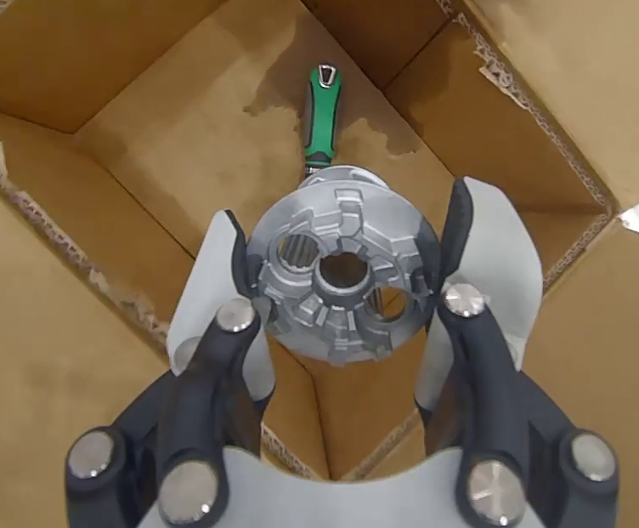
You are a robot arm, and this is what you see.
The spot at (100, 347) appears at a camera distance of 20.6 centimetres.
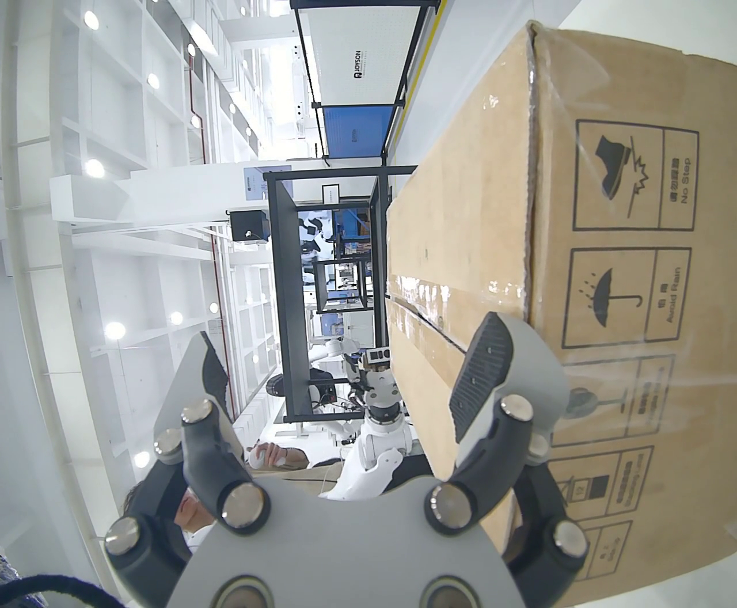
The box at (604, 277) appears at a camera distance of 9.1 centimetres.
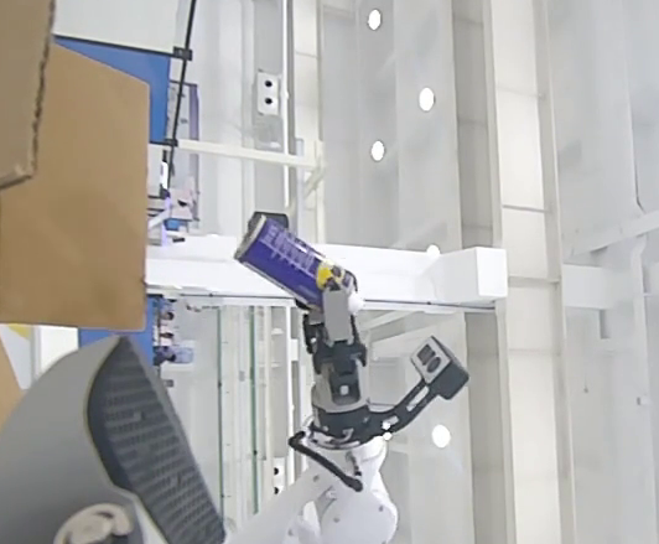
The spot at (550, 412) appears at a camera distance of 460.2 centimetres.
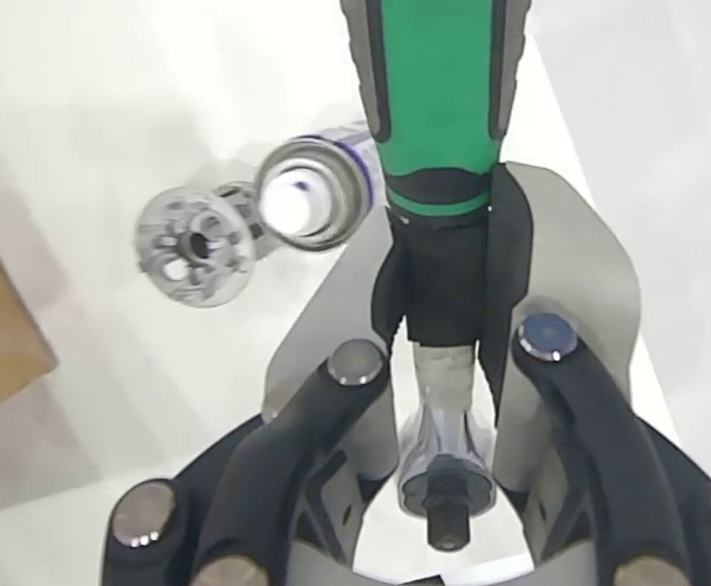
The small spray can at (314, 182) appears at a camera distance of 20.5 centimetres.
